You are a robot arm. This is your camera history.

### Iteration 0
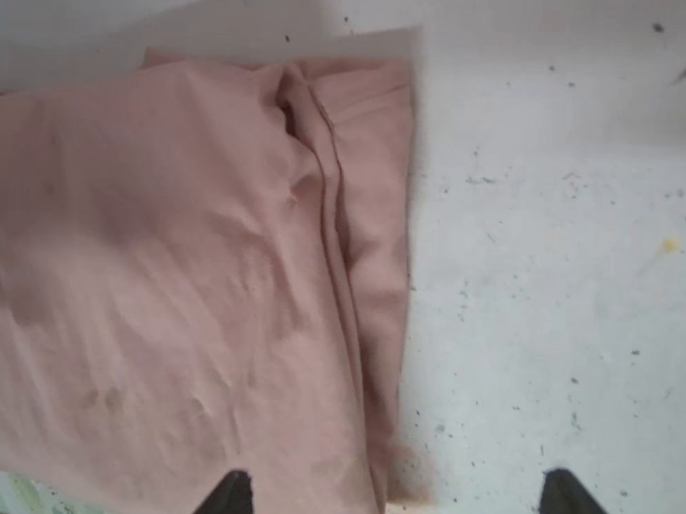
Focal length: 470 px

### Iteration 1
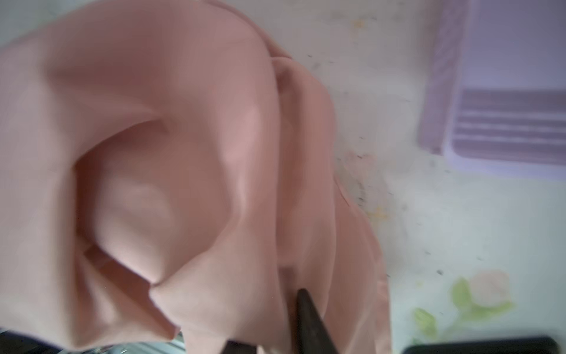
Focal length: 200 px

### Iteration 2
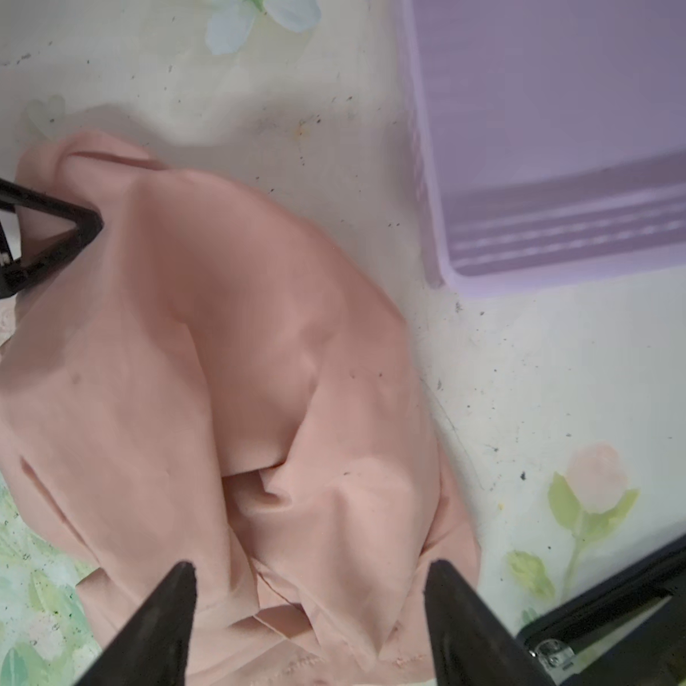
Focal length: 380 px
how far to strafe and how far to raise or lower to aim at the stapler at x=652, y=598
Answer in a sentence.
Adjust 23.6 cm to the right and 16.5 cm down.
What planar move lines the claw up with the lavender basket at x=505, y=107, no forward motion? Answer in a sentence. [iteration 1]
That's 23.2 cm to the right and 6.5 cm up.
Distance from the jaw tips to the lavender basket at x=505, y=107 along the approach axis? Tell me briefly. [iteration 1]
14.9 cm more.
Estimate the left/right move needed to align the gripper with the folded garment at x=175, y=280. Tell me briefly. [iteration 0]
Should be 8.5 cm to the left.
